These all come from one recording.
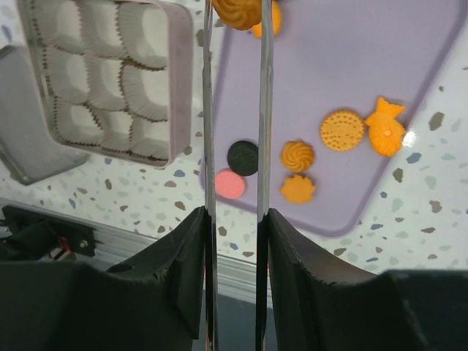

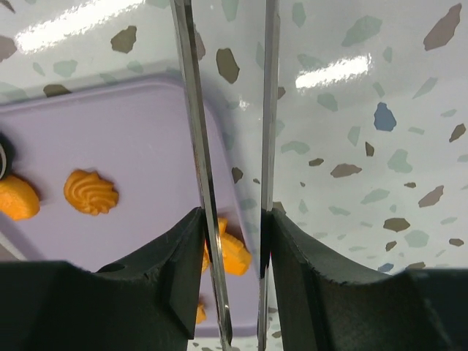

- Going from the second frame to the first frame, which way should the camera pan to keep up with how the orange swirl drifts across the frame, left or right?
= right
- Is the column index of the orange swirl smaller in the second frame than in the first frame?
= yes
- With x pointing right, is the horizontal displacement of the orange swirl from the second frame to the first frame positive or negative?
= positive
